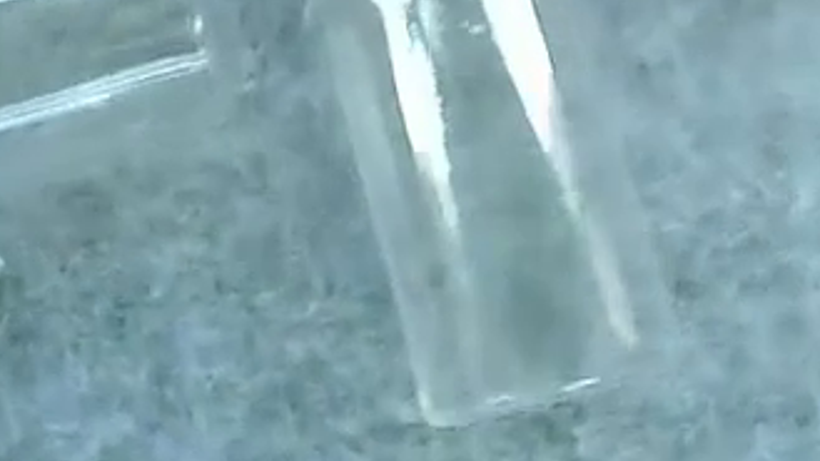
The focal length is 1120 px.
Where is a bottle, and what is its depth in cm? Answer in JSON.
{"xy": [474, 88], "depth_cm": 20.5}
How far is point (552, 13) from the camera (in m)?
0.206
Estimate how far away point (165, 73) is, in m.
0.209
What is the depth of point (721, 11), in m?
0.205
